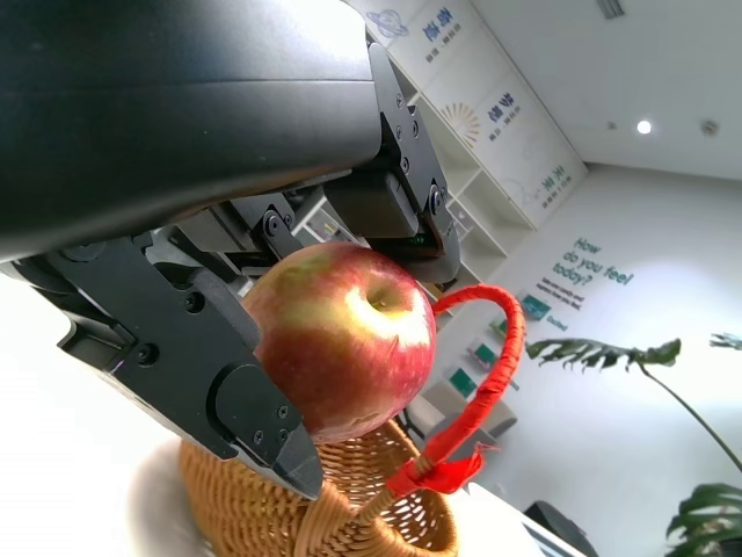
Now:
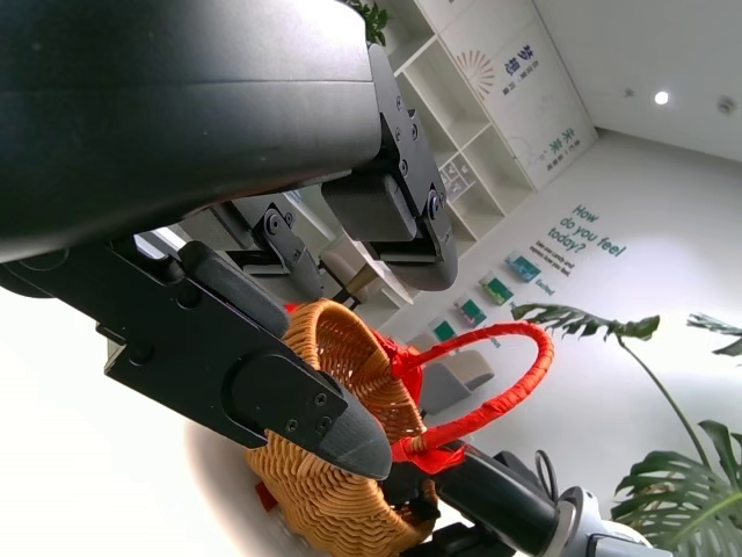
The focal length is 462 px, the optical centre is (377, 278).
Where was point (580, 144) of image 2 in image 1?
[571, 180]
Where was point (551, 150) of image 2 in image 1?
[544, 188]
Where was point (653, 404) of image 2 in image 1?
[689, 434]
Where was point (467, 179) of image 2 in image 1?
[465, 224]
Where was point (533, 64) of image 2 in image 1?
[515, 109]
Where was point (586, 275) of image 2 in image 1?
[596, 306]
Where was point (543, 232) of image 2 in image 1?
[547, 268]
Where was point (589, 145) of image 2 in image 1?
[580, 180]
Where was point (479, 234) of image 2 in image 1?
[483, 277]
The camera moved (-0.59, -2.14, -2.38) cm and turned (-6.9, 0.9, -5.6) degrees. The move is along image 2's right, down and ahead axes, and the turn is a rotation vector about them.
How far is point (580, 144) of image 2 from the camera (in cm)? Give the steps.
Match in image 1: (571, 180)
Lens distortion: small
Without the rotation = (571, 180) rotated by (6.9, -0.9, 5.6) degrees = (580, 141)
Shift in y = 141 - 144 = -3 px, too small to triangulate
Depth ≈ 397.8 cm
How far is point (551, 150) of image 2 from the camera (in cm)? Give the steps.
Match in image 1: (544, 188)
Lens distortion: small
Without the rotation = (544, 188) rotated by (6.9, -0.9, 5.6) degrees = (551, 146)
Shift in y = 146 - 150 = -4 px, too small to triangulate
Depth ≈ 393.8 cm
